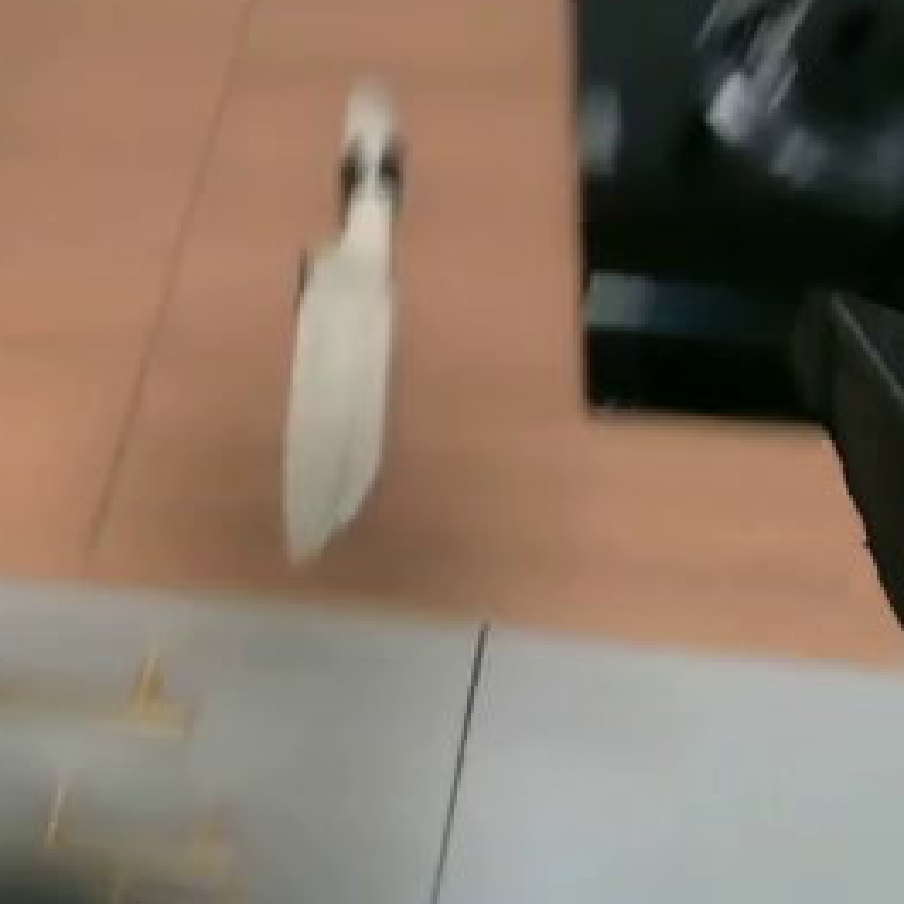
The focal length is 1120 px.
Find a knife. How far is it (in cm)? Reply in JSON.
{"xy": [346, 305], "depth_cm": 49.1}
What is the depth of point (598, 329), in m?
0.492
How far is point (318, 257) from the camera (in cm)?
51.6
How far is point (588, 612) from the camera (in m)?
0.412
